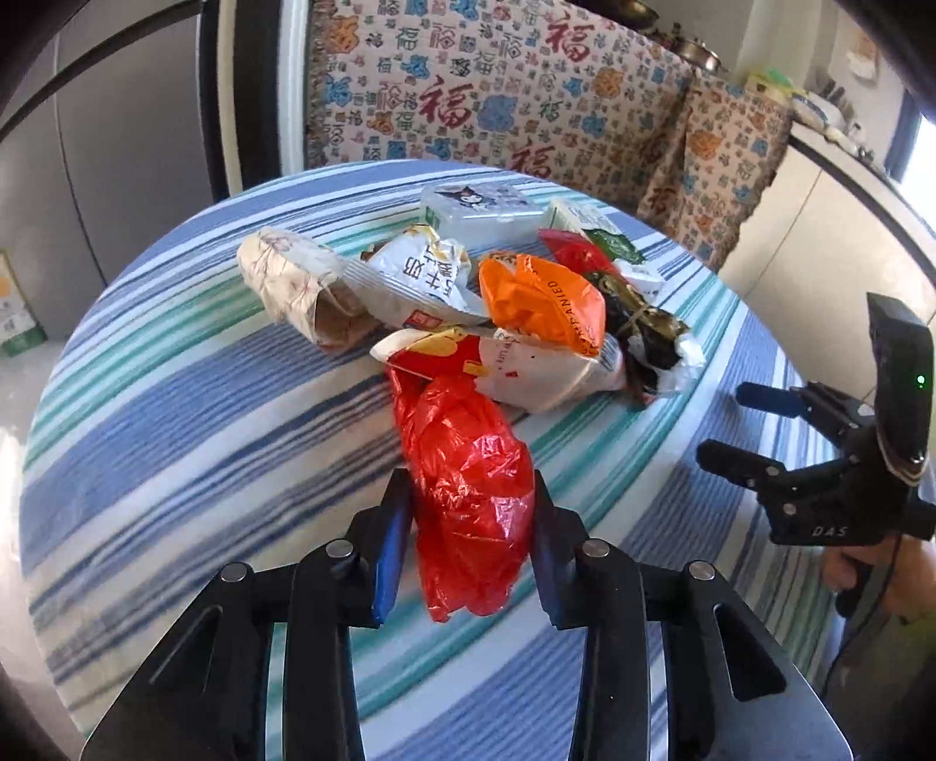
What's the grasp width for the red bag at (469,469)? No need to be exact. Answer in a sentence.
I'd put it at 0.04 metres.
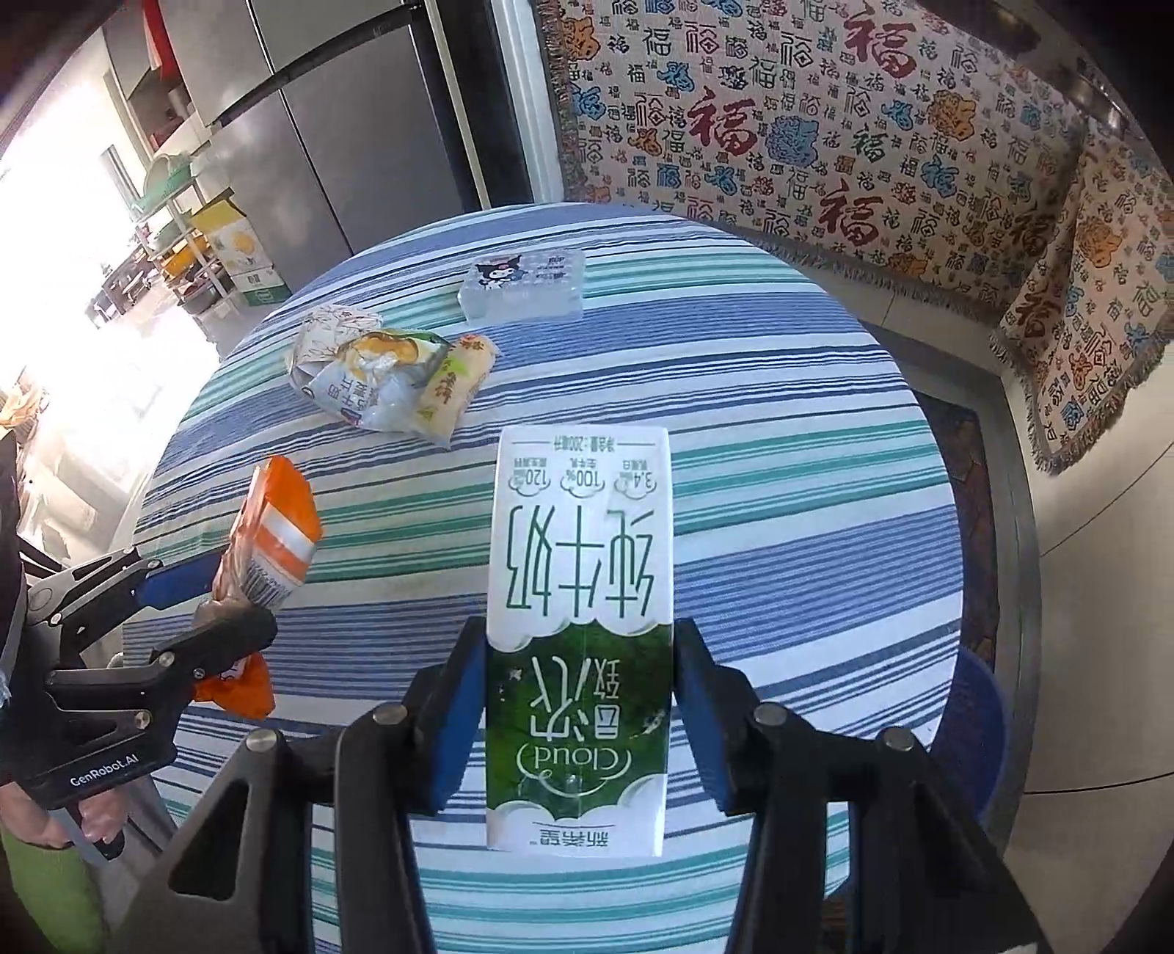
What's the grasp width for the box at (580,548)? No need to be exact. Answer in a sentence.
I'd put it at 0.05 metres.
